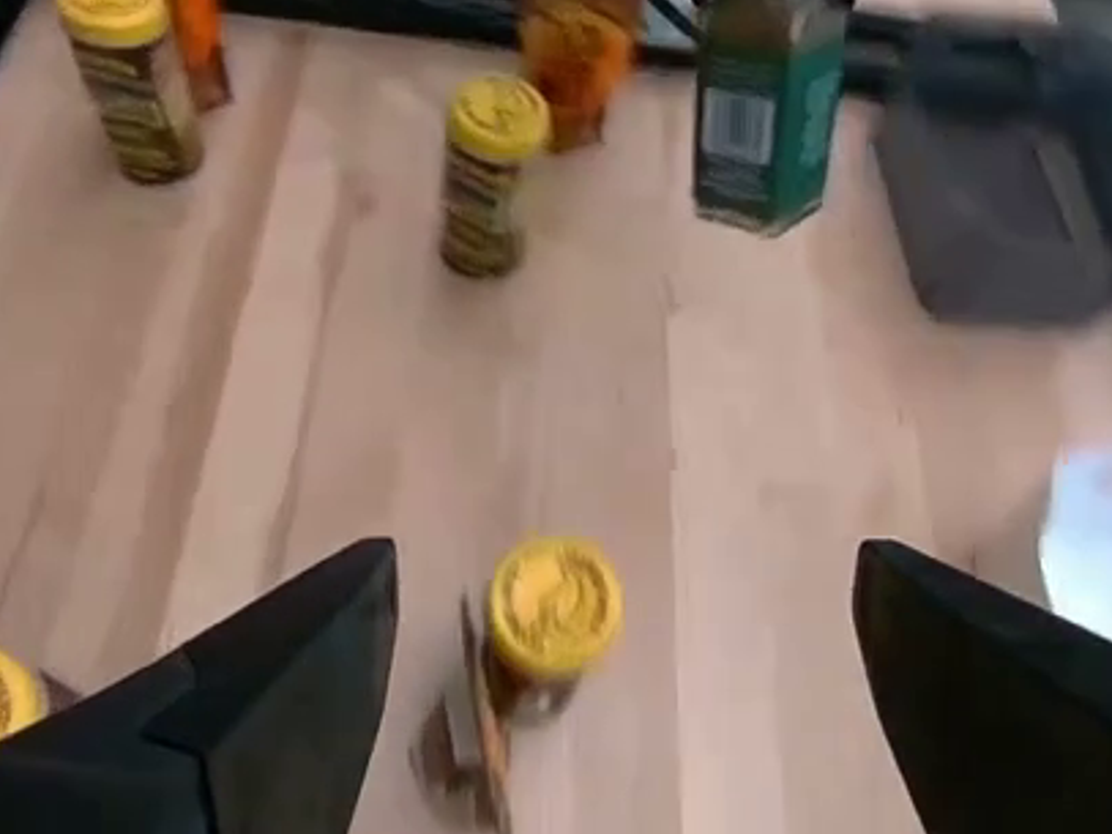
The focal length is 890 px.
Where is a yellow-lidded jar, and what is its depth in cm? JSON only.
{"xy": [498, 113], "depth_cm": 42.1}
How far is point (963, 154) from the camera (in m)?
0.604
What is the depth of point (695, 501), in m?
0.454
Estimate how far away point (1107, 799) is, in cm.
6.4
